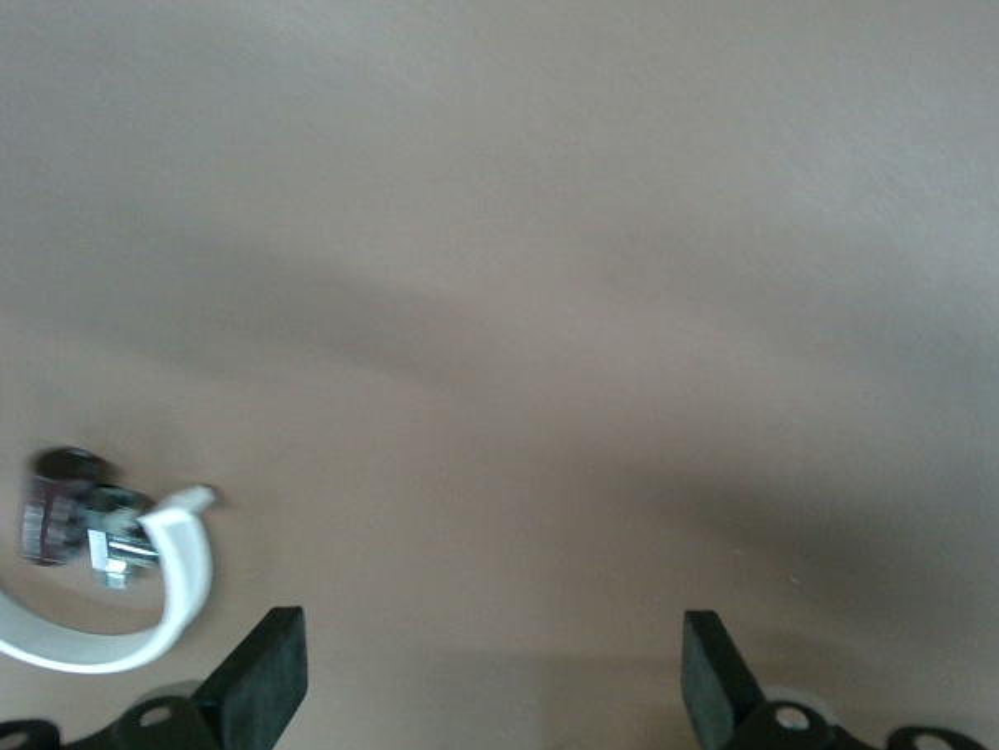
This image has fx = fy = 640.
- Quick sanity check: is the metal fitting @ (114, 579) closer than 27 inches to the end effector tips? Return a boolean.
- true
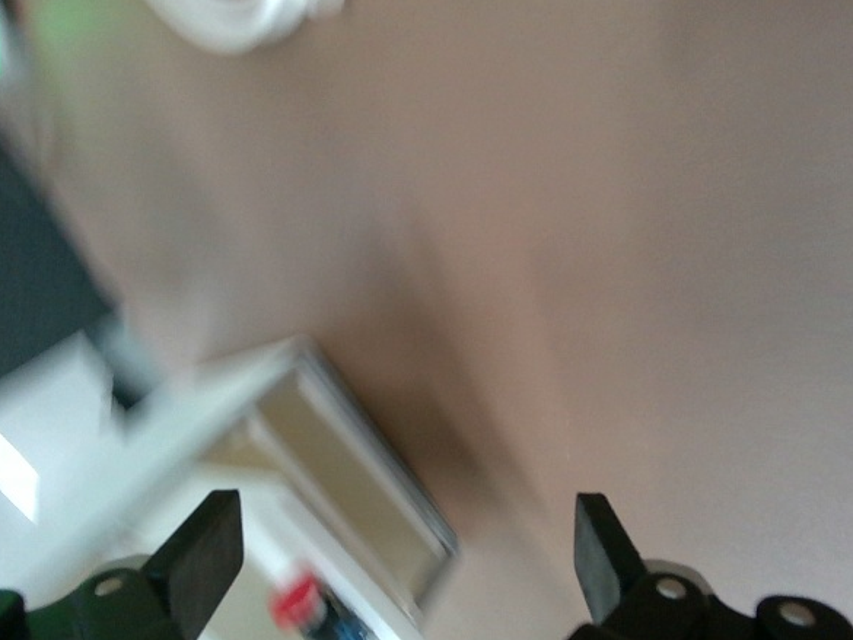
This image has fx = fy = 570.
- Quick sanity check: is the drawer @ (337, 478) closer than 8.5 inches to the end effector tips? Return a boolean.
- false
